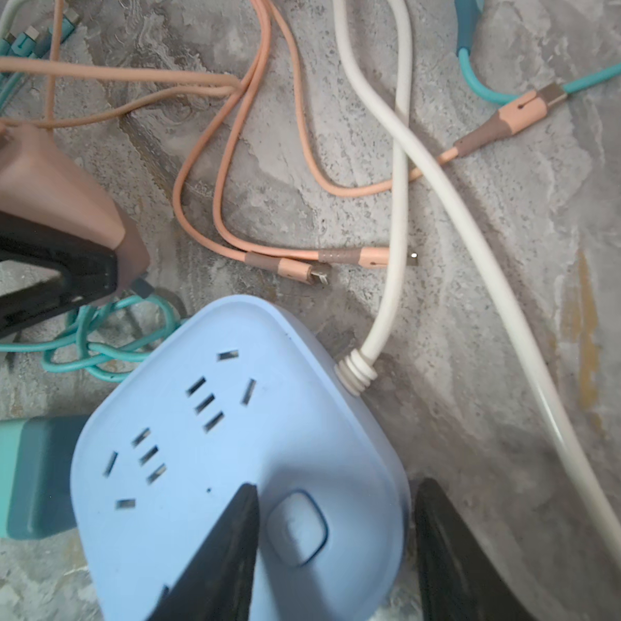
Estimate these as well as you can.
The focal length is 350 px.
Before approaching the button at (296, 525), the arm must first move 0.8 cm to the left and 0.4 cm down.
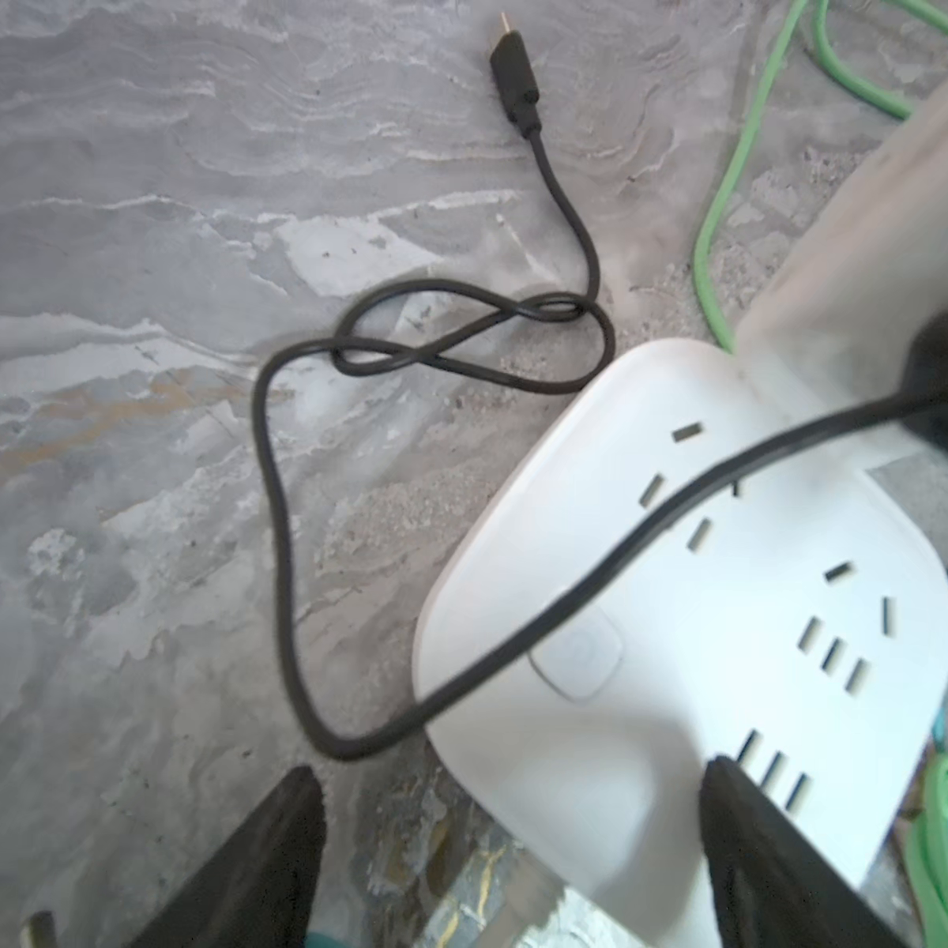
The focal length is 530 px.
Before approaching the plug at (516, 84), the arm must first move 0.4 cm to the right and 11.3 cm up.
